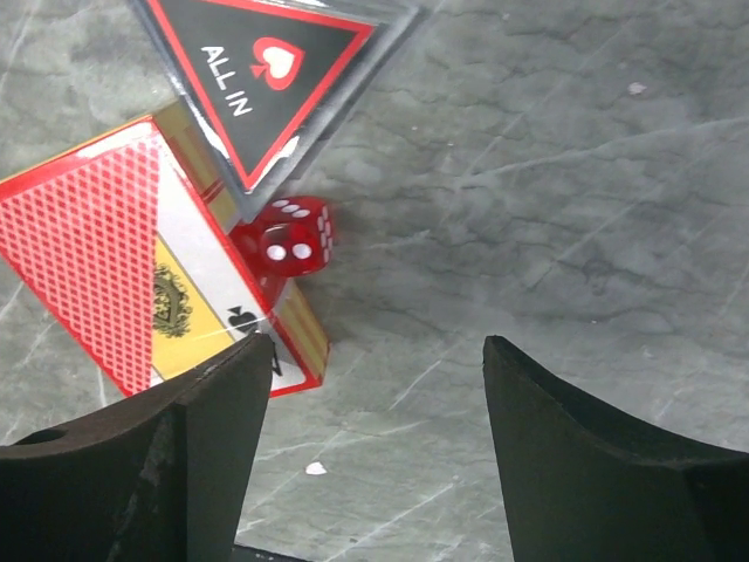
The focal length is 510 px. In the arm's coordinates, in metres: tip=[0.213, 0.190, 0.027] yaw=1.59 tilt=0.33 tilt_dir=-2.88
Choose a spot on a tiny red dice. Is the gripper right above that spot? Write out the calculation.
Tiny red dice: pixel (293, 219)
Spot straight below the gripper: (382, 302)
Error right in the picture ≈ -0.022 m
Error up in the picture ≈ 0.035 m
Picture right, in the arm's axes = (cos(yaw), sin(yaw)) = (cos(1.59), sin(1.59)) = (-0.019, 1.000)
Picture up, in the arm's axes = (-sin(yaw), cos(yaw)) = (-1.000, -0.019)
Move = error right * picture right + error up * picture up = -0.022 * (-0.019, 1.000) + 0.035 * (-1.000, -0.019) = (-0.035, -0.023) m
Goal = tip + move = (0.213, 0.190) + (-0.035, -0.023) = (0.178, 0.167) m
Length of the move = sqrt((-0.035)^2 + (-0.023)^2) = 0.042 m
Lined up (within 0.02 m)? 0.042 >= 0.02, so no
